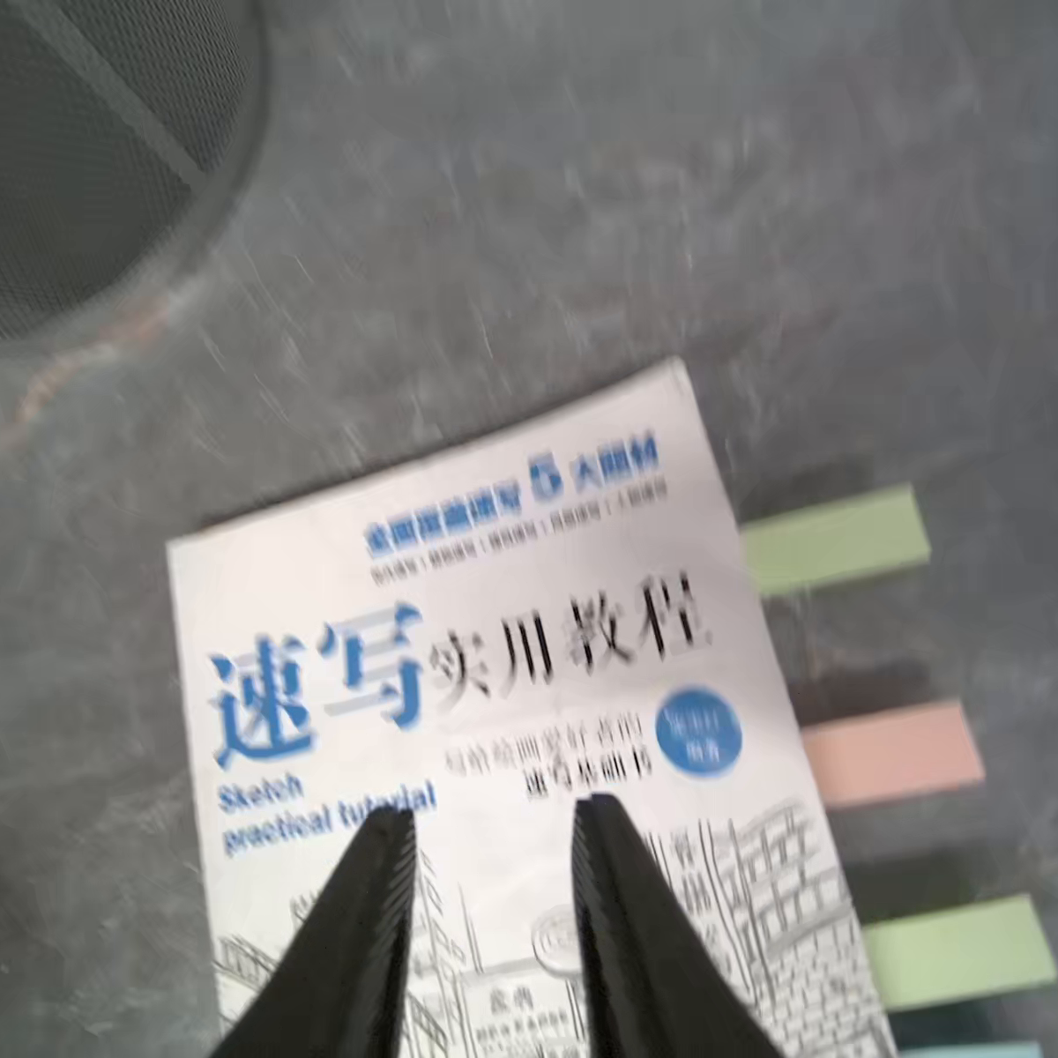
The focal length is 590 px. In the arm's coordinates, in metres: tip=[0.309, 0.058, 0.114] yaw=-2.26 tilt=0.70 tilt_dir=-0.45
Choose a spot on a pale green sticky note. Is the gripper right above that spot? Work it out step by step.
Pale green sticky note: at (851, 538)
Where the gripper would land: (554, 759)
Gap right in the picture: about 0.088 m
Gap up in the picture: about 0.061 m
Picture right, in the arm's axes = (cos(yaw), sin(yaw)) = (cos(-2.26), sin(-2.26)) = (-0.636, -0.772)
Picture up, in the arm's axes = (-sin(yaw), cos(yaw)) = (0.772, -0.636)
Move = gap right * picture right + gap up * picture up = 0.088 * (-0.636, -0.772) + 0.061 * (0.772, -0.636) = (-0.009, -0.107) m
Goal = tip + move = (0.309, 0.058) + (-0.009, -0.107) = (0.300, -0.049) m
Distance to move = sqrt((-0.009)^2 + (-0.107)^2) = 0.107 m
Lined up (within 0.02 m)? 0.107 >= 0.02, so no
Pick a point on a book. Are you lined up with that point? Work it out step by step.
Book: at (474, 641)
Where the gripper would land: (554, 759)
Gap right in the picture: about -0.025 m
Gap up in the picture: about 0.032 m
Picture right, in the arm's axes = (cos(yaw), sin(yaw)) = (cos(-2.26), sin(-2.26)) = (-0.636, -0.772)
Picture up, in the arm's axes = (-sin(yaw), cos(yaw)) = (0.772, -0.636)
Move = gap right * picture right + gap up * picture up = -0.025 * (-0.636, -0.772) + 0.032 * (0.772, -0.636) = (0.041, -0.001) m
Goal = tip + move = (0.309, 0.058) + (0.041, -0.001) = (0.350, 0.057) m
Distance to move = sqrt(0.041^2 + (-0.001)^2) = 0.041 m
Lined up (within 0.02 m)? 0.041 >= 0.02, so no
